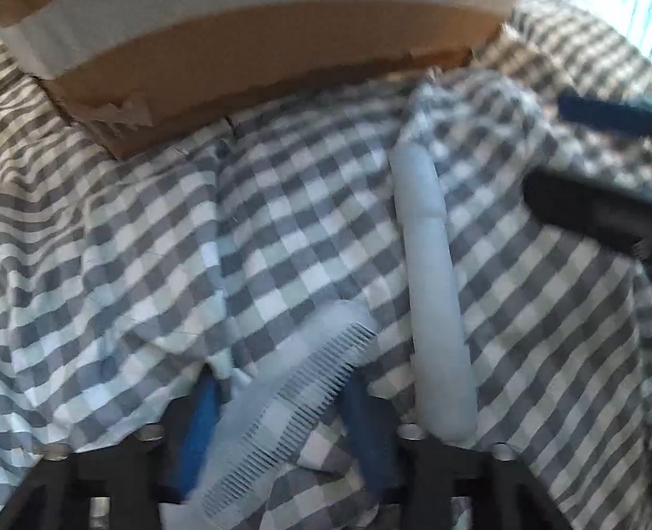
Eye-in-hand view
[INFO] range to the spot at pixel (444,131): 16.3 centimetres
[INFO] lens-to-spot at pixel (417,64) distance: 18.1 centimetres
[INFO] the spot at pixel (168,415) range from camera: 7.9 centimetres
